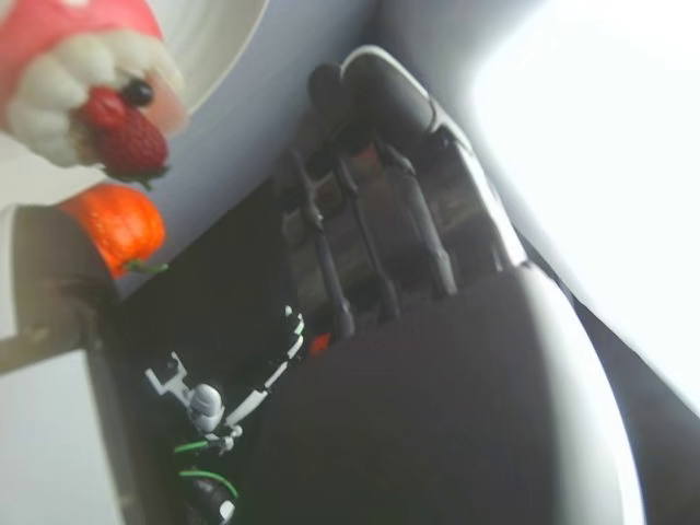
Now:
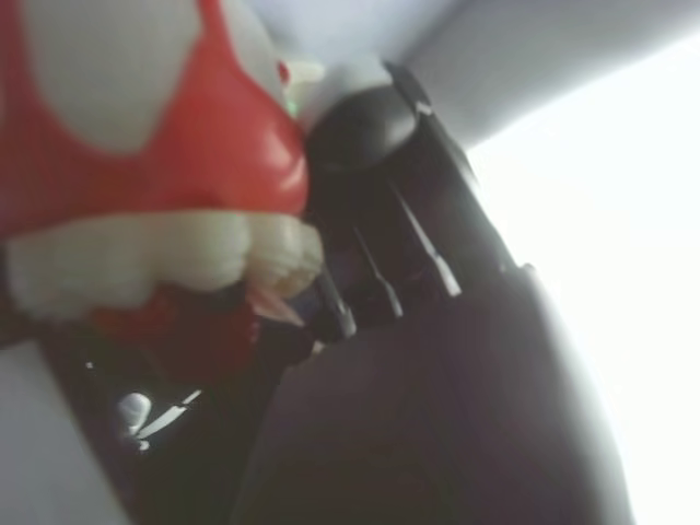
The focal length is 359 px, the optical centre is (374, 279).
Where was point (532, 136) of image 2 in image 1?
out of view
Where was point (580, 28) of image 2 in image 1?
out of view
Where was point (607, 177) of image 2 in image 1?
out of view
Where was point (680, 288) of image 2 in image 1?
out of view
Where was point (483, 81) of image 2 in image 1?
out of view
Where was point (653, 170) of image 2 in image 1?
out of view
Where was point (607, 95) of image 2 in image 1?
out of view
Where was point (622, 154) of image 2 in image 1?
out of view
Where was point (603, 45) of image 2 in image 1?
out of view
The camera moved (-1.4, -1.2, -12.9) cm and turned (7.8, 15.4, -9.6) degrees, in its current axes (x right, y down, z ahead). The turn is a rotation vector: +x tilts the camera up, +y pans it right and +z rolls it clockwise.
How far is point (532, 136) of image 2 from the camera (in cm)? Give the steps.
Same point in image 1: out of view, so can't triangulate
Estimated depth ≈ 34.8 cm
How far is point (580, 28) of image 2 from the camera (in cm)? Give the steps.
Same point in image 1: out of view, so can't triangulate
Estimated depth ≈ 28.3 cm
